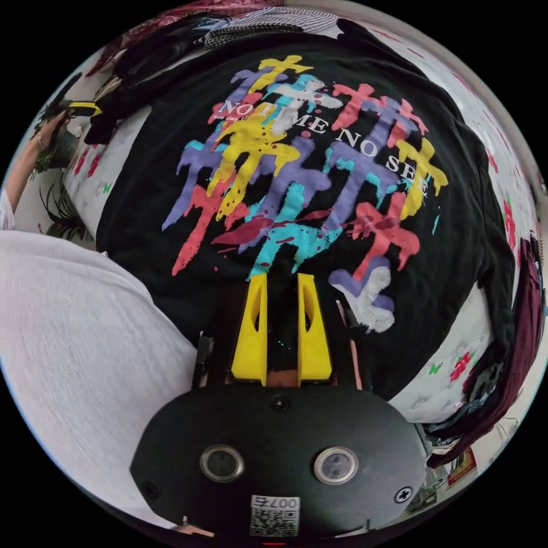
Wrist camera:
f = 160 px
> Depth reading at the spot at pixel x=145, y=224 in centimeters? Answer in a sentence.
The distance between the lens and the spot at pixel x=145, y=224 is 18.0cm.
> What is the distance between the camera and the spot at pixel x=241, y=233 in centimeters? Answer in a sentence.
In this image, the depth of the spot at pixel x=241, y=233 is roughly 17.3cm.
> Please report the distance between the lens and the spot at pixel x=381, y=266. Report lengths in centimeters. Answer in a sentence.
The estimated depth of the spot at pixel x=381, y=266 from the camera is 15.6cm.
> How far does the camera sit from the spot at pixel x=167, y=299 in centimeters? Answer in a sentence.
Along the camera's viewing axis, the spot at pixel x=167, y=299 is 19.1cm out.
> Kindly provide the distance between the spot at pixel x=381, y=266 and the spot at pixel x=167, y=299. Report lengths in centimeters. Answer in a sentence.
The direct distance between the spot at pixel x=381, y=266 and the spot at pixel x=167, y=299 works out to 27.3cm.
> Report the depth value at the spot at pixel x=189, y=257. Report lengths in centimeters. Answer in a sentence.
The z-distance from the camera to the spot at pixel x=189, y=257 is 18.1cm.
